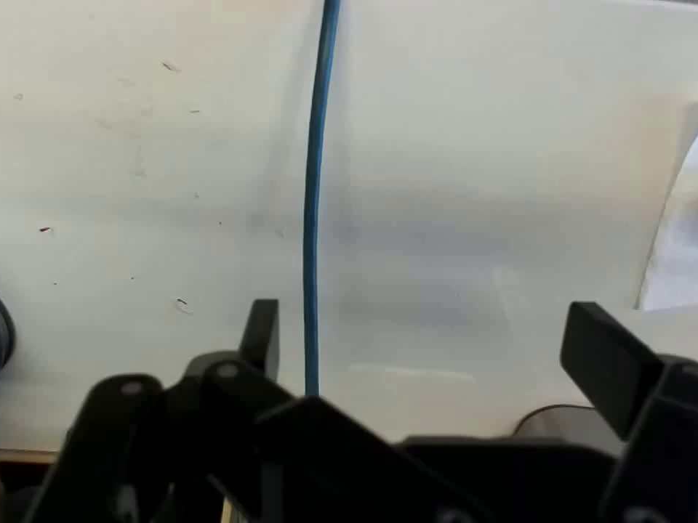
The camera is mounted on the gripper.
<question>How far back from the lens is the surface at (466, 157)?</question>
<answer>about 35.3 cm</answer>
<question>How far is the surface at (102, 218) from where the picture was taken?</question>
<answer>about 37.3 cm</answer>
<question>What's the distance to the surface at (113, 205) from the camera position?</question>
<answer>about 36.6 cm</answer>
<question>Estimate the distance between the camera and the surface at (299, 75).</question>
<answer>about 31.7 cm</answer>
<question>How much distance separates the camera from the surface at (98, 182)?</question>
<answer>about 35.5 cm</answer>
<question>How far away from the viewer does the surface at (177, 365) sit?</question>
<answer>about 46.5 cm</answer>
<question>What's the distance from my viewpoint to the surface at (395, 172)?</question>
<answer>about 35.8 cm</answer>
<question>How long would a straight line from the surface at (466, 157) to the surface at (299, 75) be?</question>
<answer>about 12.0 cm</answer>
